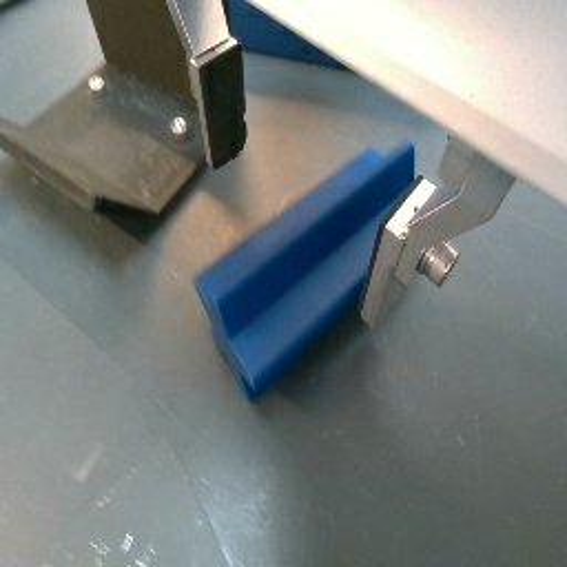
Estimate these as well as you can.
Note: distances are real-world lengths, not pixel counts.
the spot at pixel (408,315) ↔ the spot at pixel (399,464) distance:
2.0 in
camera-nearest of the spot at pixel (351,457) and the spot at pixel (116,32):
the spot at pixel (351,457)
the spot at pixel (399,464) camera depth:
5.1 in
